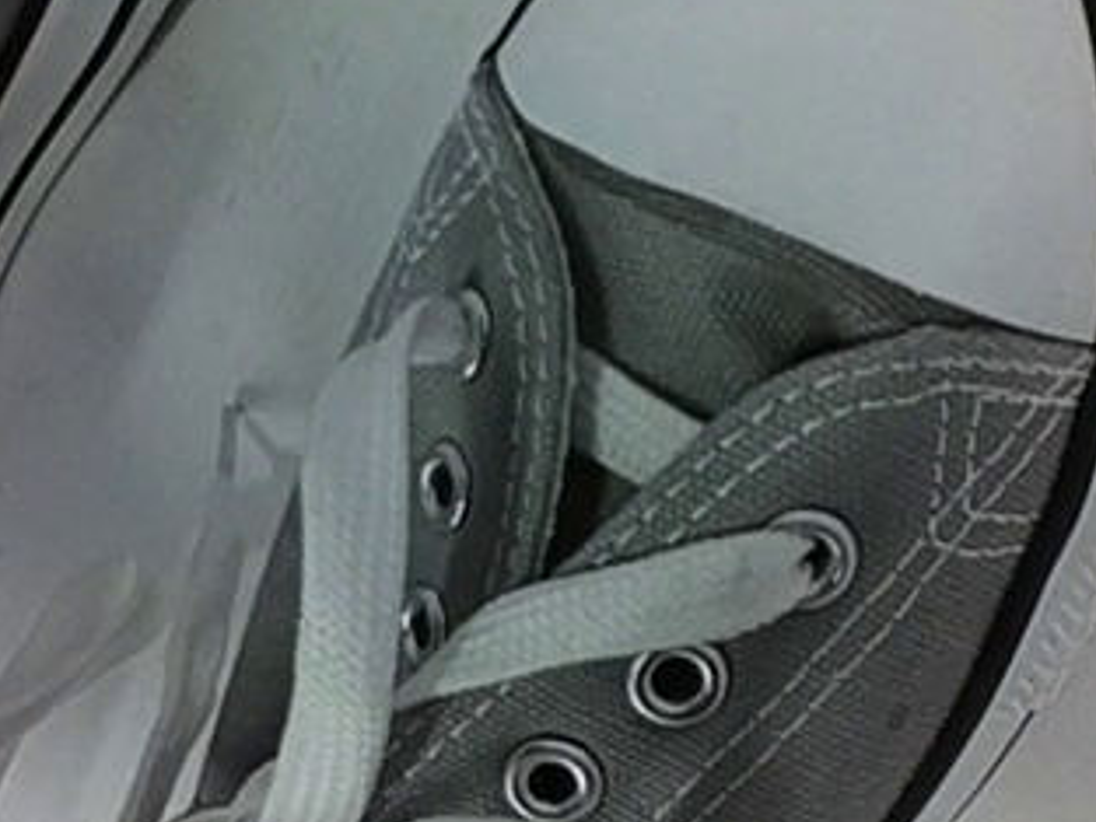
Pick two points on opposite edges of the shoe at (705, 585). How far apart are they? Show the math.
True span ≈ 8.6 cm
Opposite edges: (361, 321), (975, 792)
Span in pixels = √((975 − 361)² + (792 − 321)²) = 774 px
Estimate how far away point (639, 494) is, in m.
0.108
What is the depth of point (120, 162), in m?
0.210
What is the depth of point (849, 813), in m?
0.113
